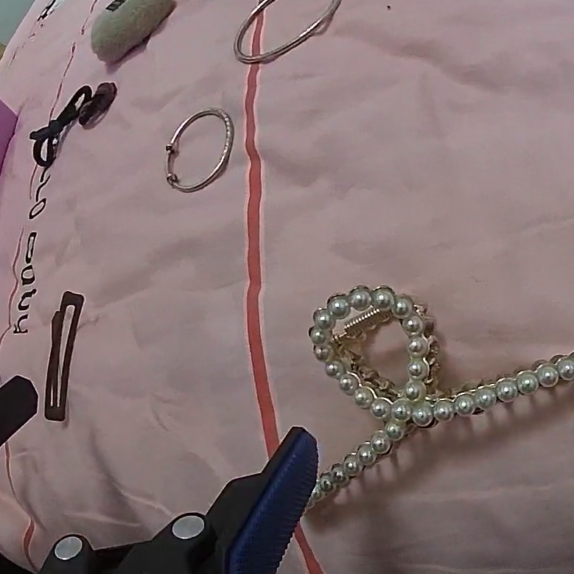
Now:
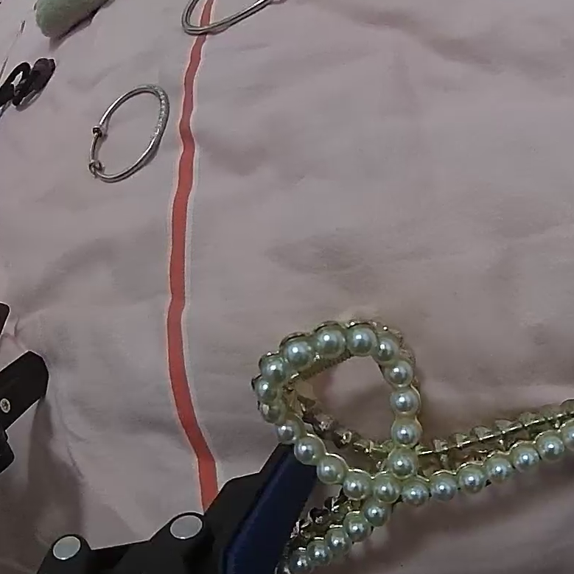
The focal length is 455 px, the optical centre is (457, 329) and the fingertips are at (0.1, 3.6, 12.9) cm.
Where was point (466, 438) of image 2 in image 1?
[479, 382]
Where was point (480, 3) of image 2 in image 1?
[491, 31]
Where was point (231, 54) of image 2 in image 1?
[284, 82]
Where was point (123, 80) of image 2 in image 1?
[188, 103]
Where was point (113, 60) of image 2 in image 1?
[175, 85]
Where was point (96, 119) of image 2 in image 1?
[167, 138]
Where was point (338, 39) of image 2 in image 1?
[374, 68]
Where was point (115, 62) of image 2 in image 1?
[177, 86]
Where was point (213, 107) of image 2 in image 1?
[273, 128]
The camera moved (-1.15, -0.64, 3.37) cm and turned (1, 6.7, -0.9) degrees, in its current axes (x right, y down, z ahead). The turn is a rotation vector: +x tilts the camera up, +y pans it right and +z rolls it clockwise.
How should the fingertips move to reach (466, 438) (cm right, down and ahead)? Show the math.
Match in image 1: (479, 382)
Lens distortion: small
With the camera's turn undone = (479, 382) rotated by (-1, -6.7, 0.9) degrees = (425, 390)
Parallax in y = 390 − 438 = -48 px
Pixels from centre = 390 − 329 = 61 px
Depth = (focal length × move down − pixels from centre × move ahead) ÷ parallax = (455 × (-0.64) − 61 × 3.37) ÷ (-48) = (-291.2 − 205.57) ÷ (-48) = -496.77 ÷ (-48) = 10.3 cm
Right of the camera = (x − centre x) × depth ÷ focal length = (466 − 457) × 10.3 ÷ 455 = 0.2 cm
Down from the camera = (y − centre y) × depth ÷ focal length = (438 − 329) × 10.3 ÷ 455 = 2.5 cm
Offset = (right, down, depth) − fingertips = (0.2, 2.5, 10.3) − (0.1, 3.6, 12.9) = (0.1, -1.1, -2.6) cm
Between the fingers? maybe
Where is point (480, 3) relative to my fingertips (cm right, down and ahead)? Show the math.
Match in image 1: (491, 31)
Lens distortion: too large to triangulate
Estimated depth ≈ 13.7 cm
Right of the camera ≈ 0.9 cm
Down from the camera ≈ -12.2 cm
Offset = (right, down, depth) − fingertips = (0.9, -12.2, 13.7) − (0.1, 3.6, 12.9) = (0.8, -15.8, 0.8) cm
Between the fingers? no
